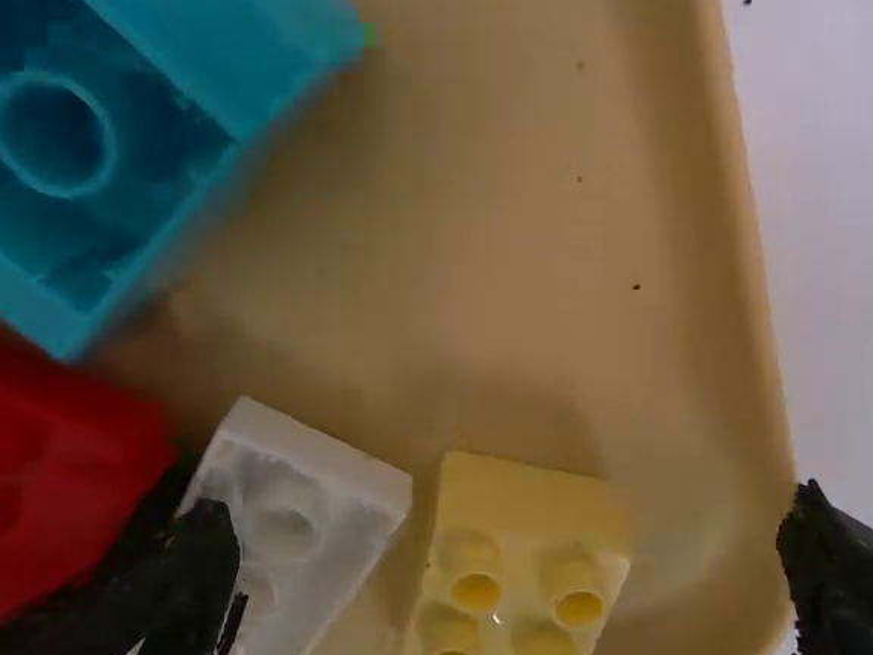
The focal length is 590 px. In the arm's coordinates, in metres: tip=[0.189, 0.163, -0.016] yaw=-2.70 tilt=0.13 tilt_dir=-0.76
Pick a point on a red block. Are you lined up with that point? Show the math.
Red block: at (70, 472)
Spot straight below the gripper: (501, 534)
Gap right in the picture ≈ -0.063 m
Gap up in the picture ≈ 0.015 m
Picture right, in the arm's axes = (cos(yaw), sin(yaw)) = (cos(-2.70), sin(-2.70)) = (-0.904, -0.427)
Picture up, in the arm's axes = (-sin(yaw), cos(yaw)) = (0.427, -0.904)
Move = gap right × picture right + gap up × picture up = -0.063 × (-0.904, -0.427) + 0.015 × (0.427, -0.904) = (0.063, 0.013) m
Goal = tip + move = (0.189, 0.163) + (0.063, 0.013) = (0.252, 0.176) m
Distance to move = √(0.063² + 0.013²) = 0.064 m
Lined up (within 0.02 m)? 0.064 ≥ 0.02, so no
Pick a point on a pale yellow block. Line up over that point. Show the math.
Pale yellow block: at (525, 564)
Spot straight below the gripper: (501, 534)
Gap right in the picture ≈ 0.004 m
Gap up in the picture ≈ -0.005 m
Picture right, in the arm's axes = (cos(yaw), sin(yaw)) = (cos(-2.70), sin(-2.70)) = (-0.904, -0.427)
Picture up, in the arm's axes = (-sin(yaw), cos(yaw)) = (0.427, -0.904)
Move = gap right × picture right + gap up × picture up = 0.004 × (-0.904, -0.427) + (-0.005) × (0.427, -0.904) = (-0.006, 0.003) m
Goal = tip + move = (0.189, 0.163) + (-0.006, 0.003) = (0.183, 0.166) m
Distance to move = √((-0.006)² + 0.003²) = 0.007 m
Lined up before moving (within 0.02 m)? 0.007 < 0.02, so yes
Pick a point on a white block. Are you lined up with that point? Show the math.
White block: at (288, 532)
Spot straight below the gripper: (501, 534)
Gap right in the picture ≈ -0.034 m
Gap up in the picture ≈ 0.000 m
Picture right, in the arm's axes = (cos(yaw), sin(yaw)) = (cos(-2.70), sin(-2.70)) = (-0.904, -0.427)
Picture up, in the arm's axes = (-sin(yaw), cos(yaw)) = (0.427, -0.904)
Move = gap right × picture right + gap up × picture up = -0.034 × (-0.904, -0.427) + 0.000 × (0.427, -0.904) = (0.031, 0.015) m
Goal = tip + move = (0.189, 0.163) + (0.031, 0.015) = (0.220, 0.178) m
Distance to move = √(0.031² + 0.015²) = 0.034 m
Lined up (within 0.02 m)? 0.034 ≥ 0.02, so no
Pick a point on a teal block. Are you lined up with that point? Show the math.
Teal block: at (152, 100)
Spot straight below the gripper: (501, 534)
Gap right in the picture ≈ -0.040 m
Gap up in the picture ≈ 0.065 m
Picture right, in the arm's axes = (cos(yaw), sin(yaw)) = (cos(-2.70), sin(-2.70)) = (-0.904, -0.427)
Picture up, in the arm's axes = (-sin(yaw), cos(yaw)) = (0.427, -0.904)
Move = gap right × picture right + gap up × picture up = -0.040 × (-0.904, -0.427) + 0.065 × (0.427, -0.904) = (0.064, -0.042) m
Goal = tip + move = (0.189, 0.163) + (0.064, -0.042) = (0.253, 0.121) m
Distance to move = √(0.064² + (-0.042)²) = 0.077 m
Lined up (within 0.02 m)? 0.077 ≥ 0.02, so no
